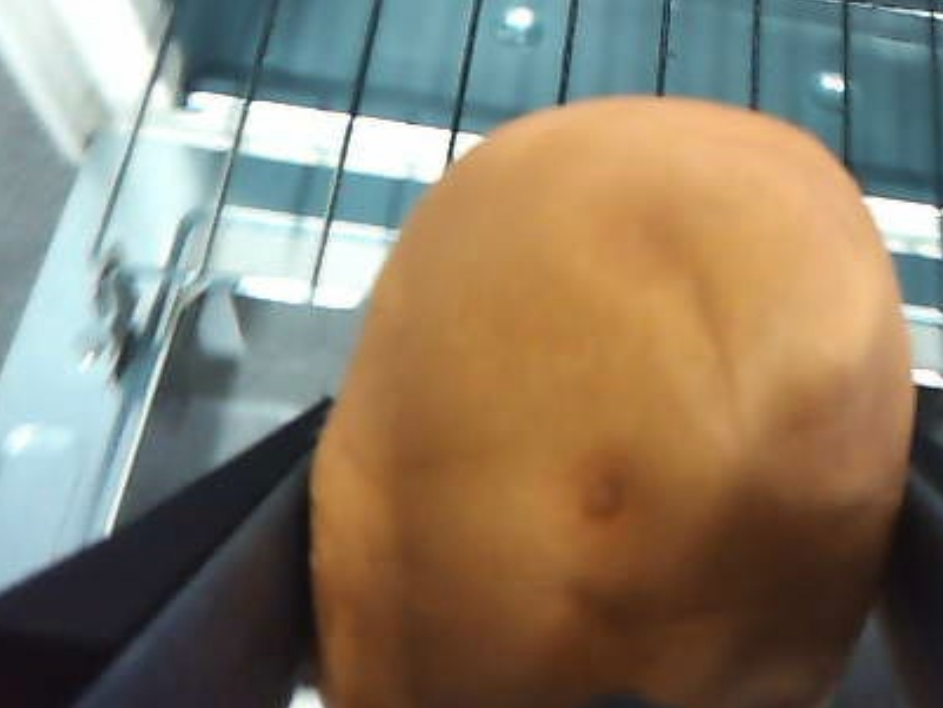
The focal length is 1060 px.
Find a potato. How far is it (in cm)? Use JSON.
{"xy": [614, 436], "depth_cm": 8.4}
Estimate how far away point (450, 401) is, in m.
0.087
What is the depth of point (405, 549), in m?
0.087
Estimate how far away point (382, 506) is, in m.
0.090
